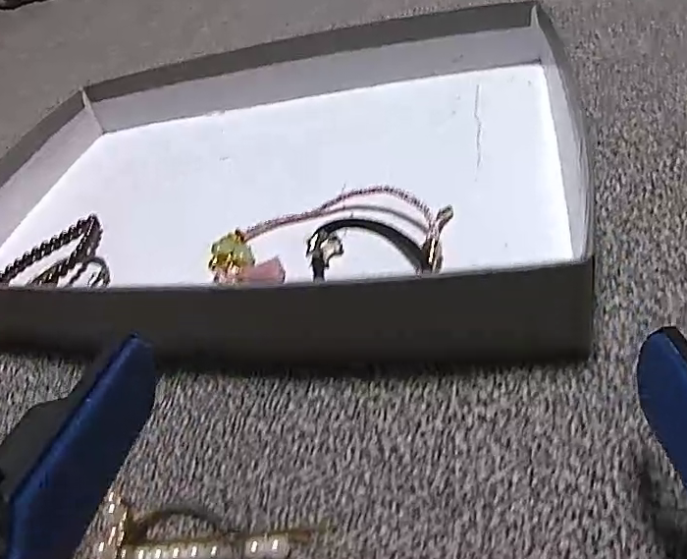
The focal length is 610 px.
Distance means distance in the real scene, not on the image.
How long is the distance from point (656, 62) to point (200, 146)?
253 millimetres

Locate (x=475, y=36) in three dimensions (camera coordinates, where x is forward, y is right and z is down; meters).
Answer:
(0.289, 0.068, -0.124)

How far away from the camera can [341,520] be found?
14.5cm

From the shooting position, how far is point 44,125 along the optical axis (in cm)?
34.0

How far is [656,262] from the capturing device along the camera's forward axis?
0.586 feet

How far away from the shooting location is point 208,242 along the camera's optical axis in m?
0.25

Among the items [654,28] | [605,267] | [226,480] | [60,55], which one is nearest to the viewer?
[226,480]

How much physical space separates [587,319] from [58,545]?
134mm

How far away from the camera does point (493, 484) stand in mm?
141

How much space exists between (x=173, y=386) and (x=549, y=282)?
12.4cm

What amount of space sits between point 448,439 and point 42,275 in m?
0.21

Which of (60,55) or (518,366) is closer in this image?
(518,366)

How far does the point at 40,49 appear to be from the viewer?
0.63 metres

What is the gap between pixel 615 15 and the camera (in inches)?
12.83

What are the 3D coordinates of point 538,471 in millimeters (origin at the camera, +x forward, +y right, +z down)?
(140, 47, 49)

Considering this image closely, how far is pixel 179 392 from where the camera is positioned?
7.61 inches

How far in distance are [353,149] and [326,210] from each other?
1.85 inches

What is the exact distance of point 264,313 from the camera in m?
0.17

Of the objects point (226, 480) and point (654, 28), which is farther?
point (654, 28)

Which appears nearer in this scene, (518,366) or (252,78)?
(518,366)

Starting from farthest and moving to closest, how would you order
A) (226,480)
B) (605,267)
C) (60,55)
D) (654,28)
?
(60,55) > (654,28) > (605,267) > (226,480)

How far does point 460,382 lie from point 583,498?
1.99 inches

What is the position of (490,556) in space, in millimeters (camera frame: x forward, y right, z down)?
(127, 32, 65)
